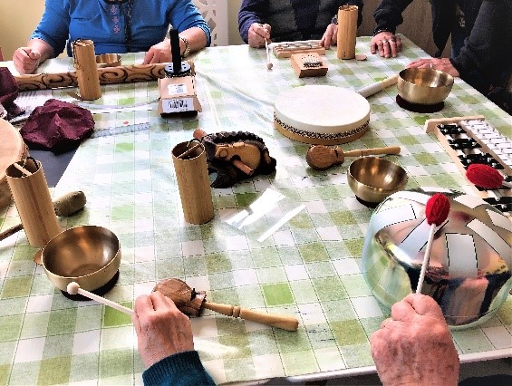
I'd like the distance from the camera to the frame drum at pixel x=321, y=114.
A. 9 ft B. 4 ft C. 6 ft
Answer: C
What distance is the bamboo shaker at pixel x=33, y=201 from the camera at? (in feet) A rough figure will do.
Answer: 4 ft
How much further from the lens than the wooden mallet with red felt head at pixel x=434, y=221 is the spot at pixel x=343, y=99? (in feet) A rough figure will do.
Answer: 2 ft
Depth estimate for the spot at pixel x=222, y=306, please.
A. 20 ft B. 44 ft C. 4 ft D. 9 ft
Answer: C
